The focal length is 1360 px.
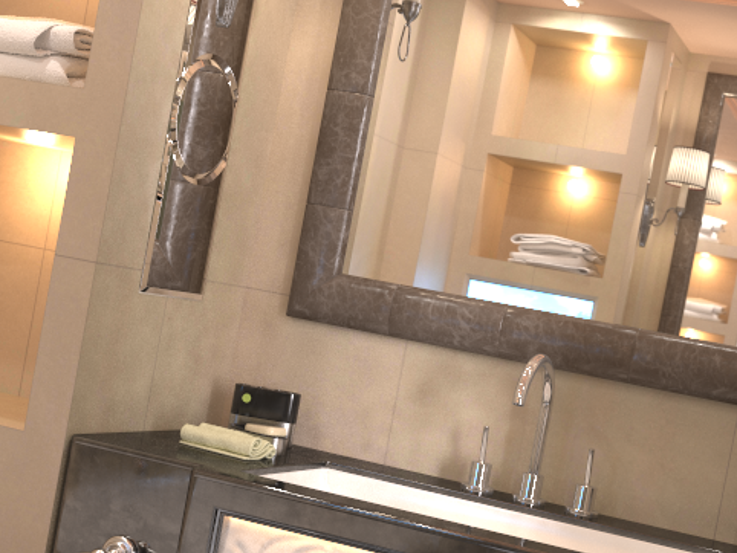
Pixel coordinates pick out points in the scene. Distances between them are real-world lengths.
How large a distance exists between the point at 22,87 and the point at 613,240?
1035mm

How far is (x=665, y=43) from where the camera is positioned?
2.41 meters

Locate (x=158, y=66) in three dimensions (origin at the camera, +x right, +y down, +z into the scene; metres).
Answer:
(-0.34, -0.35, 2.34)

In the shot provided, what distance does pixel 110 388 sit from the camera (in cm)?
235

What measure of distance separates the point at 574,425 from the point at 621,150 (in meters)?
0.50

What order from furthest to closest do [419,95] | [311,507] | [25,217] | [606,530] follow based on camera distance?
[25,217], [419,95], [606,530], [311,507]

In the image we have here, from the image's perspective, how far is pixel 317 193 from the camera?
8.64 ft

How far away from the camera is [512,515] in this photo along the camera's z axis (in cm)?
233

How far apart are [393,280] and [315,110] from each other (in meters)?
0.38

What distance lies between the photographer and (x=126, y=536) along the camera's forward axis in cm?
220

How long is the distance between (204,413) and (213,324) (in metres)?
0.17

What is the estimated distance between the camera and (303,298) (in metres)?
2.63

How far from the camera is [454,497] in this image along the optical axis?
2.37m

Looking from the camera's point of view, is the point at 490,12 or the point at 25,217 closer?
the point at 490,12

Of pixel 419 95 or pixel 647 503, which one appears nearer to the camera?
pixel 647 503

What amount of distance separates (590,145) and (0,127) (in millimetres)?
1020

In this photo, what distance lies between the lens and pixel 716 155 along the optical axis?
2354 millimetres

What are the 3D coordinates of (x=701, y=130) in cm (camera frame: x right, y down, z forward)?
(59, -26, 237)

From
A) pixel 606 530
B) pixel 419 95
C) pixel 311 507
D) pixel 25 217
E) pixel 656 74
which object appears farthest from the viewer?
pixel 25 217

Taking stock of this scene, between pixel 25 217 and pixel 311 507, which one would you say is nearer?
pixel 311 507

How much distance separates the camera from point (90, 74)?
7.53 feet

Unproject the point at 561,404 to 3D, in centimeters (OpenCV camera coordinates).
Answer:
(35, 23, 244)

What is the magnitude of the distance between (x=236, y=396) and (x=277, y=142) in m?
0.51
